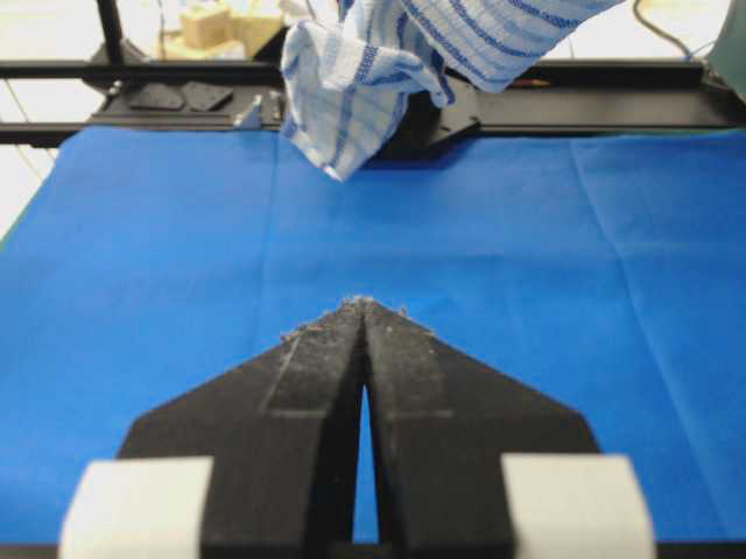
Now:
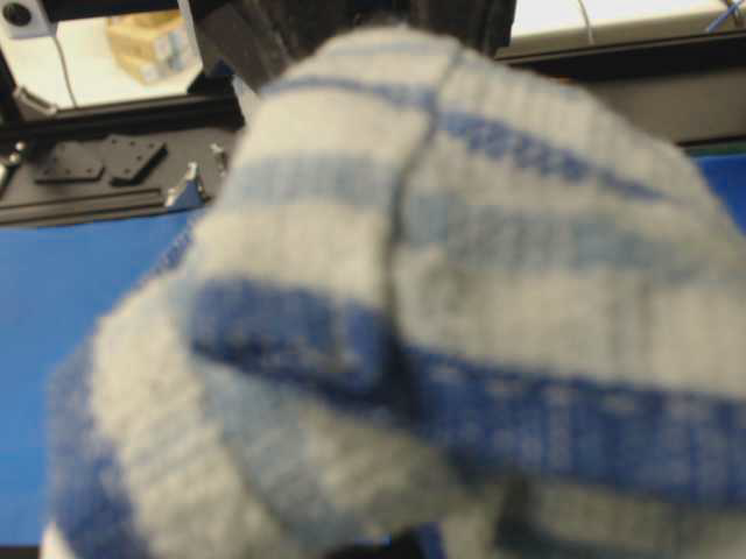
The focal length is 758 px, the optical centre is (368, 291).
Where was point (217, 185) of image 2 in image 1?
[272, 120]
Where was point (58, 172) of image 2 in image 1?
[149, 102]
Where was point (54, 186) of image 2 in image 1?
[145, 111]
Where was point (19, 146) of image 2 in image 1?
[117, 83]
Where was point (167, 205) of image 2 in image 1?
[235, 125]
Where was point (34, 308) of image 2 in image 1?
[133, 177]
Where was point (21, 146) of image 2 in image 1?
[119, 83]
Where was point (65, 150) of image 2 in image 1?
[155, 89]
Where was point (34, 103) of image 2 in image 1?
[135, 51]
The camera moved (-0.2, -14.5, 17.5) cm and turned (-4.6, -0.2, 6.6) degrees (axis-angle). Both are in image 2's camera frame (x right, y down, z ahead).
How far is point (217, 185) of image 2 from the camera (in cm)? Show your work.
In image 1: (272, 120)
Lens distortion: small
Without the rotation = (272, 120) rotated by (4.6, 0.2, -6.6) degrees = (250, 67)
Parallax in y = 67 - 185 = -118 px
Pixels from centre = 67 - 291 = -224 px
Depth = (focal length * move down - pixels from centre * move ahead) / parallax = (758 * (-14.5) - (-224) * 17.5) / (-118) = (-10991 - (-3920)) / (-118) = -7071 / (-118) = 59.9 cm
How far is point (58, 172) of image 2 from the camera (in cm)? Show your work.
In image 1: (149, 102)
Lens distortion: small
Without the rotation = (149, 102) rotated by (4.6, 0.2, -6.6) degrees = (123, 63)
Parallax in y = 63 - 172 = -109 px
Pixels from centre = 63 - 291 = -228 px
Depth = (focal length * move down - pixels from centre * move ahead) / parallax = (758 * (-14.5) - (-228) * 17.5) / (-109) = (-10991 - (-3990)) / (-109) = -7001 / (-109) = 64.2 cm
